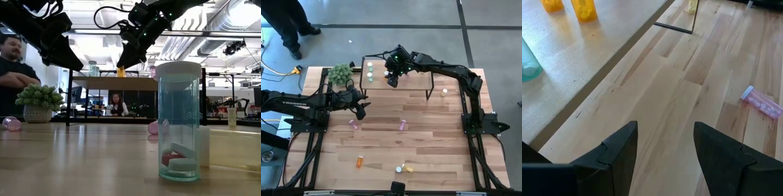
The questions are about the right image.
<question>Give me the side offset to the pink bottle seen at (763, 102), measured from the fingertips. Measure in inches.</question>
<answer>Approximately 6.7 in to the right.</answer>
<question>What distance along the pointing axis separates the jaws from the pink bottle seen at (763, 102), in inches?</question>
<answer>About 6.8 in.</answer>
